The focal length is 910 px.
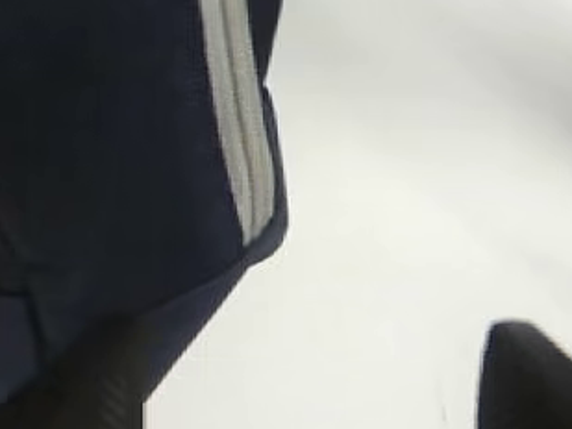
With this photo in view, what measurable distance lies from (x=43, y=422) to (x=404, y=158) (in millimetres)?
311

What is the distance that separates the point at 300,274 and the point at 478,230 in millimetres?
87

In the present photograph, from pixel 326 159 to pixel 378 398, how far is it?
0.328 ft

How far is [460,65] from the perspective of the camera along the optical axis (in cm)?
42.8

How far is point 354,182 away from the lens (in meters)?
0.380

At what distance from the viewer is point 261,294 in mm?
343

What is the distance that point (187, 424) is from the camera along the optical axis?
31.4 centimetres

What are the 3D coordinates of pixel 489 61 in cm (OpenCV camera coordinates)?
(9.8, -7.4, 43.5)

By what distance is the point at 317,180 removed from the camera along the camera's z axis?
14.70 inches

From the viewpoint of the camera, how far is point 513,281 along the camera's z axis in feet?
1.265

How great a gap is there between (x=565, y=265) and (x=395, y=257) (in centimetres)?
8.2

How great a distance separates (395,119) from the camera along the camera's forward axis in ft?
1.318

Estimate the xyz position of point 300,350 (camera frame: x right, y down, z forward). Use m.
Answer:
(0.006, 0.050, 0.341)

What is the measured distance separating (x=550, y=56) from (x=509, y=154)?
69 millimetres

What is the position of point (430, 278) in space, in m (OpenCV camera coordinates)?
(0.059, 0.026, 0.373)

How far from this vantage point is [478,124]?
1.365ft

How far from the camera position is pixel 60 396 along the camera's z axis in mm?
102
